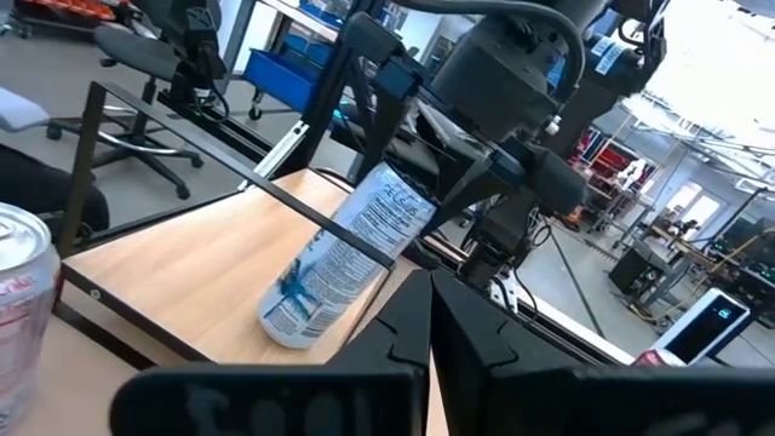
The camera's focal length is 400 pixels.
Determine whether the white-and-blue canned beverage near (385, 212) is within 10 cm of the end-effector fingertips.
No
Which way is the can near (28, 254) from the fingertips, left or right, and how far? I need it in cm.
Left 19.0 cm
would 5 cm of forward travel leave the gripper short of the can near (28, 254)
Yes
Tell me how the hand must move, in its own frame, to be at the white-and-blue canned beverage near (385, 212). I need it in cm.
Left 1.5 cm, down 2.6 cm, forward 13.6 cm
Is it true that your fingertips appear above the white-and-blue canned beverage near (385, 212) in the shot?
No
